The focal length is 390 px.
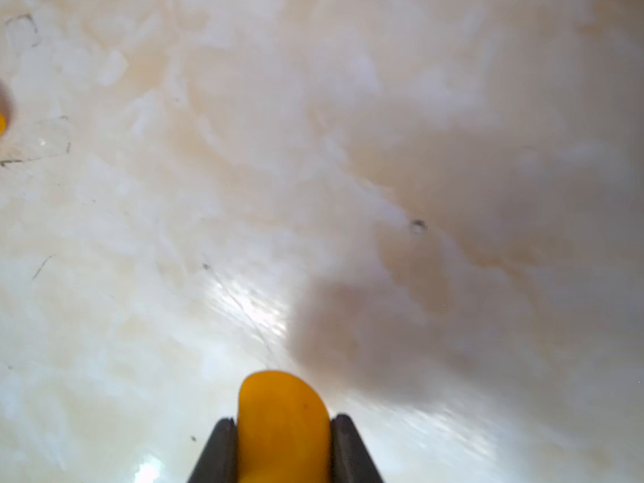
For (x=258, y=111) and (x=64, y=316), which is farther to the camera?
(x=64, y=316)

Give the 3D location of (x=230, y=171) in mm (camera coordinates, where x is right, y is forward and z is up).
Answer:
(-28, 115, 20)

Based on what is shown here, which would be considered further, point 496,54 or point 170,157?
point 170,157

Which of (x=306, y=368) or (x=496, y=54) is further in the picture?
(x=306, y=368)

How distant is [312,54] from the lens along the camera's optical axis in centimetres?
10.5

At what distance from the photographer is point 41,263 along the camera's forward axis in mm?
135

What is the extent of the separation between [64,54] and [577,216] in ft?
0.520

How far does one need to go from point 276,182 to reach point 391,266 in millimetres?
40

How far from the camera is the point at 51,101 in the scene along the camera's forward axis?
0.399 feet

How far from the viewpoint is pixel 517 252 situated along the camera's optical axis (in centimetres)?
10.6

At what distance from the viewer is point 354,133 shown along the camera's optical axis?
0.107 m

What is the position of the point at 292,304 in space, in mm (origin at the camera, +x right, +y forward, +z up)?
(-10, 120, -18)

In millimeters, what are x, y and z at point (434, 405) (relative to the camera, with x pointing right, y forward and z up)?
(31, 118, -44)

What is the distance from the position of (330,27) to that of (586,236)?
8.2 centimetres

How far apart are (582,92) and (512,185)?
0.025 meters

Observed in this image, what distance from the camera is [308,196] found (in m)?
0.112

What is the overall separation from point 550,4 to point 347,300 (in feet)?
0.282

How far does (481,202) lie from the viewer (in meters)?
0.105

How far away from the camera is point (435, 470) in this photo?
12.1 centimetres

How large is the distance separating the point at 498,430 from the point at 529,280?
4.1 centimetres

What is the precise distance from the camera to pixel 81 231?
0.129m
